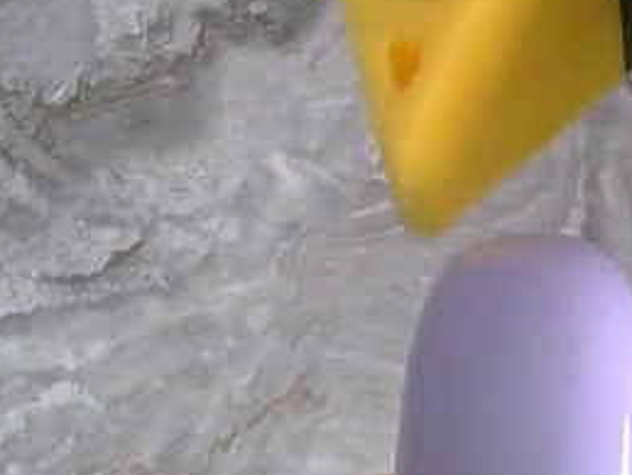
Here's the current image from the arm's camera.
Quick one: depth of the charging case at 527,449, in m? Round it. The depth is 0.07 m.
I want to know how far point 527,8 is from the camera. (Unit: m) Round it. Roughly 0.12 m.
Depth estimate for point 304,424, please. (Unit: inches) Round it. Roughly 14 in from the viewpoint.
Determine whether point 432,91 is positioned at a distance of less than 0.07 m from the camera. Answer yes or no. No.
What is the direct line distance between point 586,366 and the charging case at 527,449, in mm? I'd say 8 mm.
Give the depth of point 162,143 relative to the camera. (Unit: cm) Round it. I'd estimate 39 cm.
